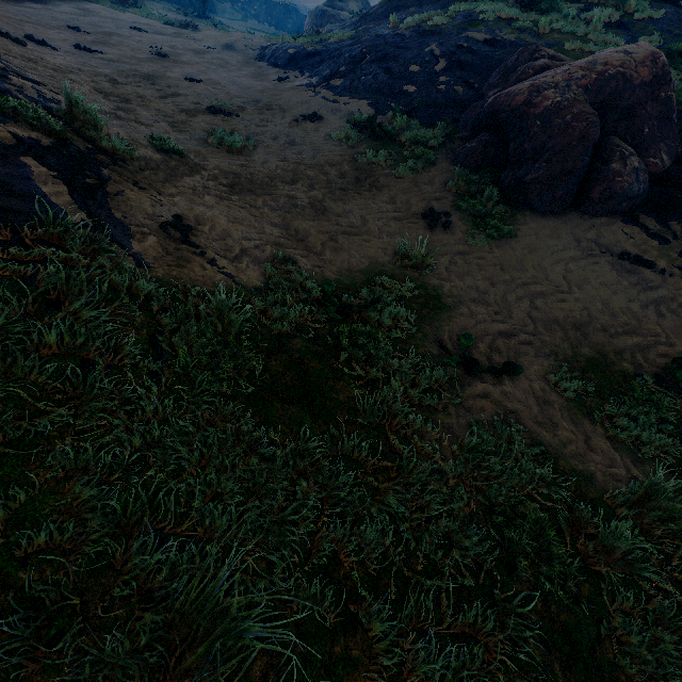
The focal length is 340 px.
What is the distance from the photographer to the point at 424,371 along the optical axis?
3500 mm

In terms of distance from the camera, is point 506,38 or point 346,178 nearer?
point 346,178

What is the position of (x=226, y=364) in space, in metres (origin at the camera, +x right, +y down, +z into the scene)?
(-0.80, 0.17, 2.38)

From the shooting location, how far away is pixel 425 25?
1262 cm

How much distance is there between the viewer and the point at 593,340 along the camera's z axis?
4.62 metres

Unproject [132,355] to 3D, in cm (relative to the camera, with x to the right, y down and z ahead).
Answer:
(-122, 8, 200)

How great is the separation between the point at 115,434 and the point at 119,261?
151 cm

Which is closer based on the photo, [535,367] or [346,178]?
[535,367]

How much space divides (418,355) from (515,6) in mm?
15353

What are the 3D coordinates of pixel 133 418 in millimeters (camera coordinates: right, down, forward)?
(-1045, 390, 1720)

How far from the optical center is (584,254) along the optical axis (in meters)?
6.03

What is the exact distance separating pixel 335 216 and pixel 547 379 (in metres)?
4.08

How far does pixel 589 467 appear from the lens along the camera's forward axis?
3098 millimetres

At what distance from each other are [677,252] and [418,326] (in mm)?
5556

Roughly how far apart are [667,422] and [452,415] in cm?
266

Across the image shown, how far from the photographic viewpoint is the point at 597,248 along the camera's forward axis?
20.0ft

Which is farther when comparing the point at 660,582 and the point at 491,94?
the point at 491,94

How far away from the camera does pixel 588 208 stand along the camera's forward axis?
6727 millimetres

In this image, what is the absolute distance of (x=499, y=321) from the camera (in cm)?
464

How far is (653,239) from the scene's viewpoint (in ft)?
20.4

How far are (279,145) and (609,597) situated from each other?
927 cm

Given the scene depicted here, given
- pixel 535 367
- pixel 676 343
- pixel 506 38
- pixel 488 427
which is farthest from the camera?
pixel 506 38

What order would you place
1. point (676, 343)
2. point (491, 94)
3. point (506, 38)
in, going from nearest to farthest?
point (676, 343) < point (491, 94) < point (506, 38)
